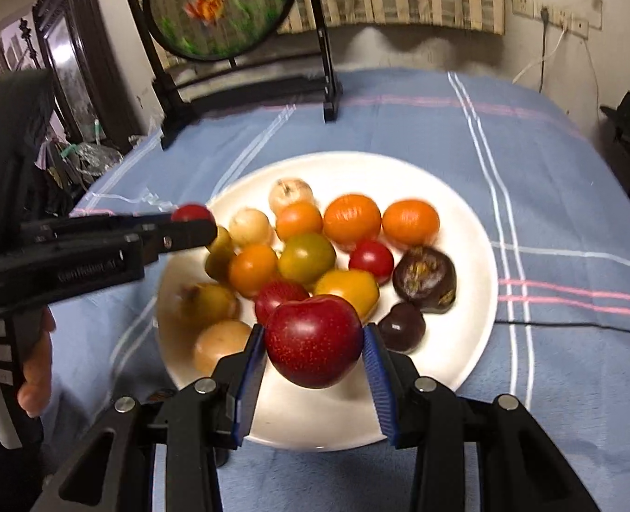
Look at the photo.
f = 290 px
How far off is the speckled red plum from whoever took this picture? A rough figure will do. Write not visible for anything that's not in the picture.

about 10cm

Does pixel x=423, y=407 or pixel x=241, y=477 sit farther from the camera?

pixel x=241, y=477

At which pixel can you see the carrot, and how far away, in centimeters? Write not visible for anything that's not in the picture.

not visible

